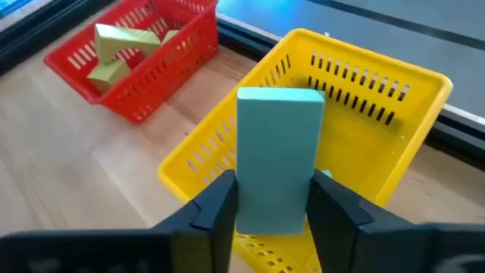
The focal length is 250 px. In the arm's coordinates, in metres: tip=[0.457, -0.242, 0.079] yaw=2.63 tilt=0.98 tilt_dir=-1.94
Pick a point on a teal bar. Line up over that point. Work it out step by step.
Teal bar: at (280, 144)
Spot straight below the gripper: (271, 179)
Error right in the picture ~ 0.007 m
Error up in the picture ~ 0.000 m
Picture right, in the arm's axes = (cos(yaw), sin(yaw)) = (cos(2.63), sin(2.63)) = (-0.872, 0.490)
Picture up, in the arm's axes = (-sin(yaw), cos(yaw)) = (-0.490, -0.872)
Move = error right * picture right + error up * picture up = 0.007 * (-0.872, 0.490) + 0.000 * (-0.490, -0.872) = (-0.006, 0.003) m
Target = tip + move = (0.457, -0.242) + (-0.006, 0.003) = (0.451, -0.239) m
Length of the move = sqrt((-0.006)**2 + 0.003**2) = 0.007 m
Lined up before the move (within 0.02 m)? 0.007 < 0.02, so yes
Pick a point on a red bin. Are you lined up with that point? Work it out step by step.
Red bin: at (164, 56)
Spot straight below the gripper: (271, 179)
Error right in the picture ~ -0.093 m
Error up in the picture ~ 0.141 m
Picture right, in the arm's axes = (cos(yaw), sin(yaw)) = (cos(2.63), sin(2.63)) = (-0.872, 0.490)
Picture up, in the arm's axes = (-sin(yaw), cos(yaw)) = (-0.490, -0.872)
Move = error right * picture right + error up * picture up = -0.093 * (-0.872, 0.490) + 0.141 * (-0.490, -0.872) = (0.012, -0.169) m
Target = tip + move = (0.457, -0.242) + (0.012, -0.169) = (0.469, -0.411) m
Length of the move = sqrt(0.012**2 + (-0.169)**2) = 0.169 m
Lined up (within 0.02 m)? 0.169 >= 0.02, so no
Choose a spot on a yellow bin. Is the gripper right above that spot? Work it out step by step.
Yellow bin: at (394, 98)
Spot straight below the gripper: (271, 179)
Error right in the picture ~ 0.086 m
Error up in the picture ~ 0.072 m
Picture right, in the arm's axes = (cos(yaw), sin(yaw)) = (cos(2.63), sin(2.63)) = (-0.872, 0.490)
Picture up, in the arm's axes = (-sin(yaw), cos(yaw)) = (-0.490, -0.872)
Move = error right * picture right + error up * picture up = 0.086 * (-0.872, 0.490) + 0.072 * (-0.490, -0.872) = (-0.110, -0.021) m
Target = tip + move = (0.457, -0.242) + (-0.110, -0.021) = (0.347, -0.263) m
Length of the move = sqrt((-0.110)**2 + (-0.021)**2) = 0.112 m
Lined up (within 0.02 m)? 0.112 >= 0.02, so no
